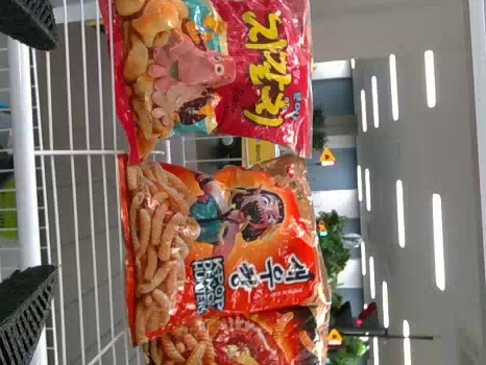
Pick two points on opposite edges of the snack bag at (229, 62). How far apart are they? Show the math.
Actual span ~ 20.5 cm
Endpoints: (115, 67), (311, 59)
Span in pixels = sqrt((311 - 115)**2 + (67 - 59)**2) = 196 px
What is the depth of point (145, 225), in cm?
36.6
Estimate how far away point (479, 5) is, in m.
0.422
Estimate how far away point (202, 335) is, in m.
0.400
